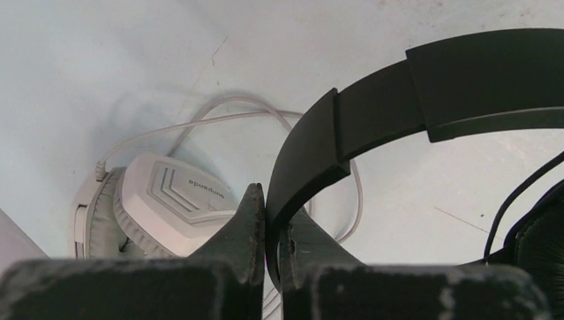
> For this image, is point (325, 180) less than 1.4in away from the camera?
nope
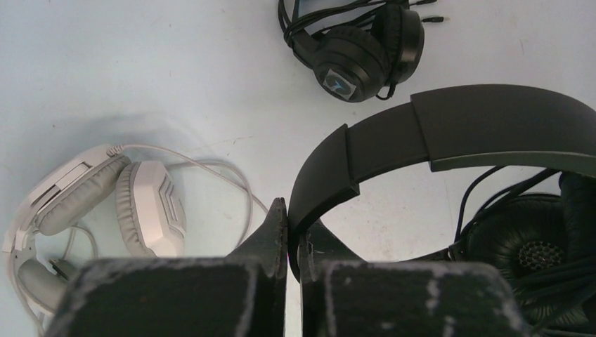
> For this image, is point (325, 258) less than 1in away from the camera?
nope
